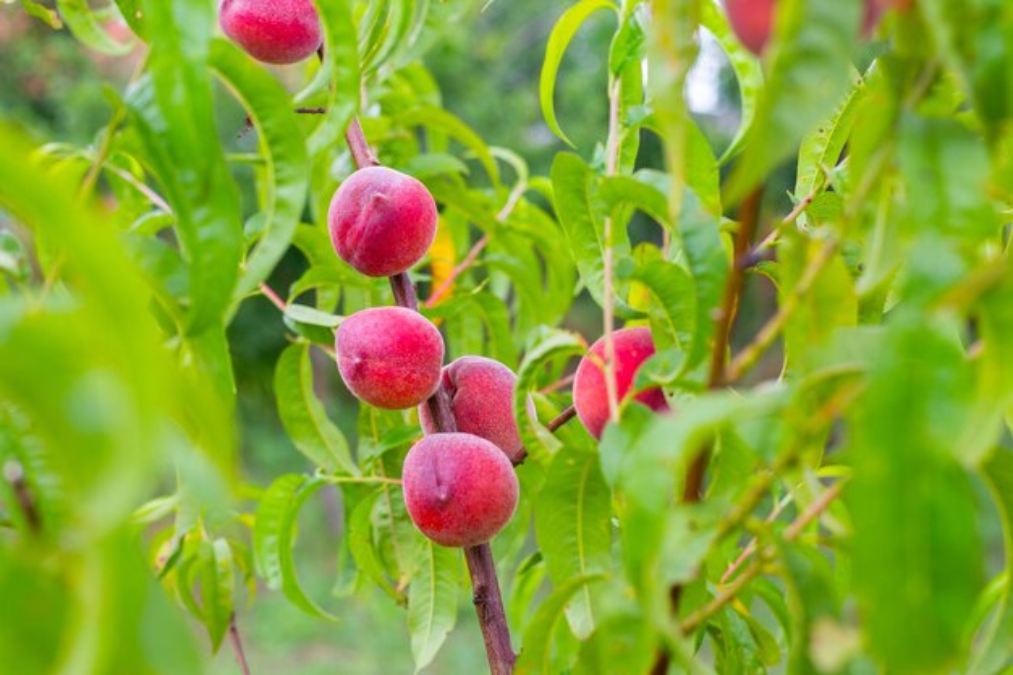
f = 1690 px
From the image, the width of the thin twig near column 609, row 253 is estimated at 0.4 centimeters.
The distance from the camera to the ripe red peach near column 458, row 489 comes out to 103.2 centimeters.
A grasp on the ripe red peach near column 458, row 489 requires a jaw opening of about 7.0 centimeters.
